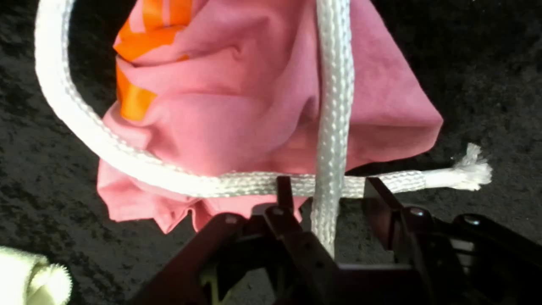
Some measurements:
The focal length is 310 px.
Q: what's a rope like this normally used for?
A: It's normally used for tying or securing things.
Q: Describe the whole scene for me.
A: A crumpled pink cloth with orange markings lies on a dark, mottled surface, with a white braided rope looped over it and crossing itself. One end of the rope is frayed, on the right. Black gripper fingers come in from the bottom edge, and something pale with a fuzzy end is in the lower left corner.
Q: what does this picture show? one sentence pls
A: A wrist camera view of a black gripper at a white braided cord that crosses over itself on top of a pink cloth.
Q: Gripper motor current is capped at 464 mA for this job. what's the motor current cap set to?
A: 464 mA
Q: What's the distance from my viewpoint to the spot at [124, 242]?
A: 266 mm
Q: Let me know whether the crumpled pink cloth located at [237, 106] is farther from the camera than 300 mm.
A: No
